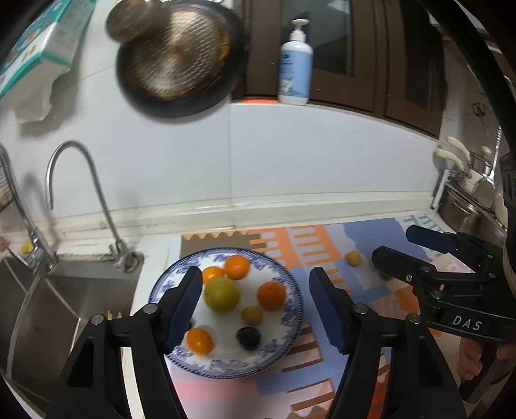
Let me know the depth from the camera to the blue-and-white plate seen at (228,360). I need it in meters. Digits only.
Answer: 0.185
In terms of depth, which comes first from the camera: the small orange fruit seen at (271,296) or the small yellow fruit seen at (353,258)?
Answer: small orange fruit
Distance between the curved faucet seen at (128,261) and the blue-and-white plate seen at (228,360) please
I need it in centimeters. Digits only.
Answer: 26.1
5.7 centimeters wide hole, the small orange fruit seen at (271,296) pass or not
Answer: Yep.
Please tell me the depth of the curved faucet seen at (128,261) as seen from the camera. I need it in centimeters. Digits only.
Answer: 31.5
